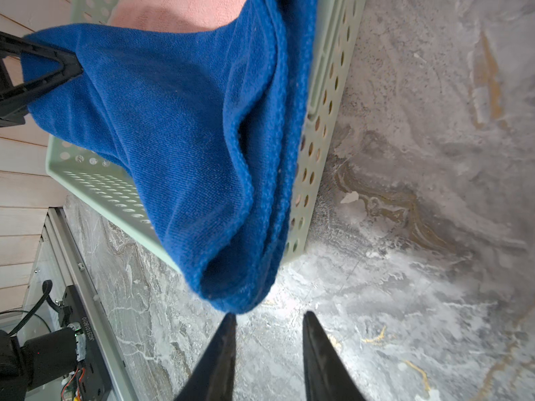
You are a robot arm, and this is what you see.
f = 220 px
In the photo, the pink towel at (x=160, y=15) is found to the left of the gripper.
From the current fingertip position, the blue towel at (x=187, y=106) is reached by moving 5.0 centimeters to the left, 7.2 centimeters up and 8.9 centimeters forward.
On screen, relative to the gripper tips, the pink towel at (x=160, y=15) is higher.
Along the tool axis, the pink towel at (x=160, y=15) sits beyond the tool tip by 25.4 centimeters.
